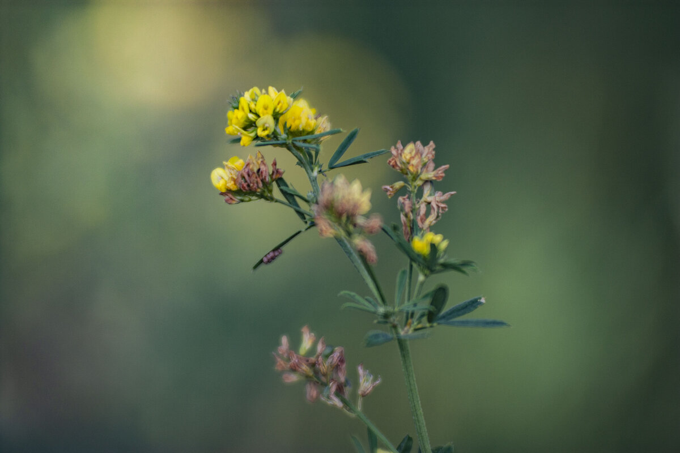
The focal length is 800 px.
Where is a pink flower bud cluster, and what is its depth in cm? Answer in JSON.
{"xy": [319, 370], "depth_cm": 19.0}
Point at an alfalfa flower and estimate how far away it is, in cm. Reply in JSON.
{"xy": [272, 118], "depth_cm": 18.8}
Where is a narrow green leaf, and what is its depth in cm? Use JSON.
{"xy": [475, 323], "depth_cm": 18.3}
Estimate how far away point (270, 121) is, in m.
0.186
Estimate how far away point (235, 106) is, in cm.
19.4
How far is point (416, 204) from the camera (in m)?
0.192
